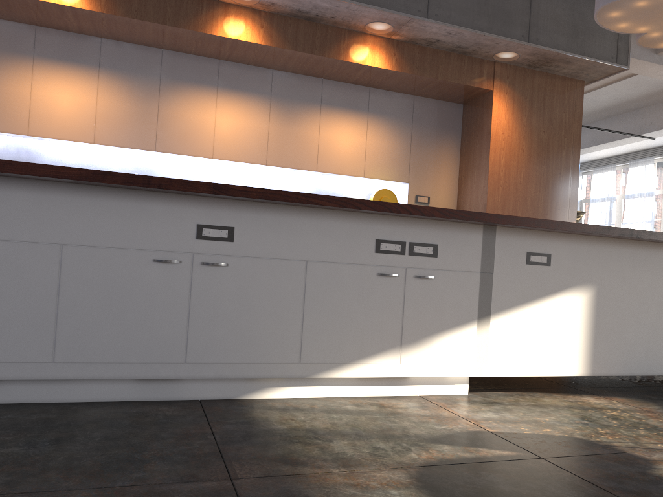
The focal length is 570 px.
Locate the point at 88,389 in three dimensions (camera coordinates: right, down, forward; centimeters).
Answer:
(-113, 54, 243)

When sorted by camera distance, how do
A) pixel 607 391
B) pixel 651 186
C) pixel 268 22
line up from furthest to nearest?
1. pixel 651 186
2. pixel 268 22
3. pixel 607 391

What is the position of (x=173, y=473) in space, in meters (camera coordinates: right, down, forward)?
(-0.53, 0.62, 1.69)

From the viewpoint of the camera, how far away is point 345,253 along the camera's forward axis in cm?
276

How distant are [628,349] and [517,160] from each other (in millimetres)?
2679

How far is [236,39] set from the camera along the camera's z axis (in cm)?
466

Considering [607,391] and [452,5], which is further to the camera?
[452,5]

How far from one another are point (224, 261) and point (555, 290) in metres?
1.83

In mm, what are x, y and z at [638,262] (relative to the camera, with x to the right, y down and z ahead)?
(1683, 8, 3412)

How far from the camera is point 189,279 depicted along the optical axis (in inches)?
98.8

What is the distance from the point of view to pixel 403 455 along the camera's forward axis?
199 cm

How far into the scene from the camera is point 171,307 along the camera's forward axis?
8.16 ft

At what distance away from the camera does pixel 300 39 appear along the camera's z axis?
191 inches

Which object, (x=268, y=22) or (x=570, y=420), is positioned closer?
(x=570, y=420)

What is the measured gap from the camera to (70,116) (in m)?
4.73

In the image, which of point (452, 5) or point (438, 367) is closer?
point (438, 367)

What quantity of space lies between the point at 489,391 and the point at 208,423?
1649mm

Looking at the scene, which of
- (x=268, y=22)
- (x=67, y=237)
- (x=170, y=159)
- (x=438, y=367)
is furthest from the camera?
(x=170, y=159)

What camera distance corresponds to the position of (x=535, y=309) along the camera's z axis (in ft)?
10.3

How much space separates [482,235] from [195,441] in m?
1.78

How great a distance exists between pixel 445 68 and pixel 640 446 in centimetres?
397

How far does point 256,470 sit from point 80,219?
131 centimetres

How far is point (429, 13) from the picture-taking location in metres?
4.72
